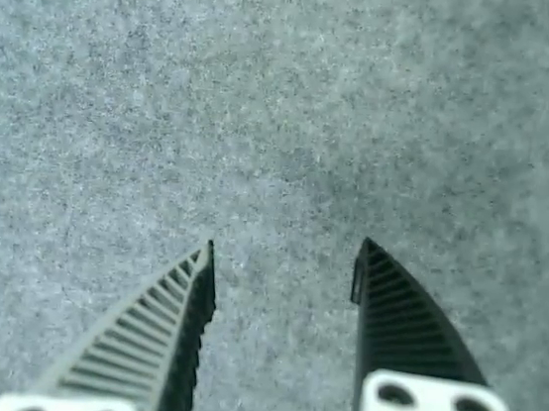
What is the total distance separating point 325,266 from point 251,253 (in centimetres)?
3.3

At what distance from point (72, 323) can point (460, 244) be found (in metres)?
0.17

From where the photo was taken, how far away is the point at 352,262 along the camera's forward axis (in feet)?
0.64

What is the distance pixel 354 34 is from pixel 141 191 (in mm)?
115

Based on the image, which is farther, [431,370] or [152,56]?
[152,56]

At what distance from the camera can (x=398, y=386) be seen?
0.07m

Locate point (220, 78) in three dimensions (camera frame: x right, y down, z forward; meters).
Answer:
(-0.023, -0.055, 0.193)

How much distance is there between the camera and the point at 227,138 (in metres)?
0.19

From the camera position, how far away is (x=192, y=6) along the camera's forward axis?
0.632 feet

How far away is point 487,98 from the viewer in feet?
0.62

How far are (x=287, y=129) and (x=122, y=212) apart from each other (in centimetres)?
8.2

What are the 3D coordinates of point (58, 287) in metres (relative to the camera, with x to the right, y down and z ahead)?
(-0.097, 0.037, 0.200)

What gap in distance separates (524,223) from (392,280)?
11.1 cm

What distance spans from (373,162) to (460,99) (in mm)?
44

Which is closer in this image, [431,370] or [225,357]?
[431,370]

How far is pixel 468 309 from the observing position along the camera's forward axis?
19.3cm

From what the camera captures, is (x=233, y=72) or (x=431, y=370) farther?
(x=233, y=72)

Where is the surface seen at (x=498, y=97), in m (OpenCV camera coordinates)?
(0.093, -0.045, 0.188)

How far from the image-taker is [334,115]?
0.19 metres

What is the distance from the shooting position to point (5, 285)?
0.659 feet

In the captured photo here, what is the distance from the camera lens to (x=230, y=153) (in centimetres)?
19.4
